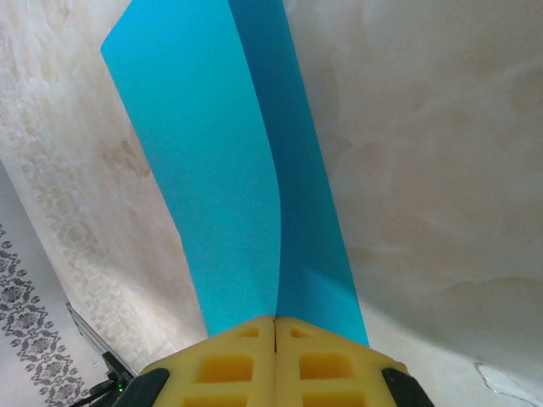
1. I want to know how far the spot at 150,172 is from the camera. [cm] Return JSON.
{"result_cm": 16.5}
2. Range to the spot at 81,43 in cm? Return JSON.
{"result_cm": 16.3}
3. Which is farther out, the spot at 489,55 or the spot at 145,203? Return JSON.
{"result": "spot at 145,203"}
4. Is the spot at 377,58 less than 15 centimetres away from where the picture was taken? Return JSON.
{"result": true}
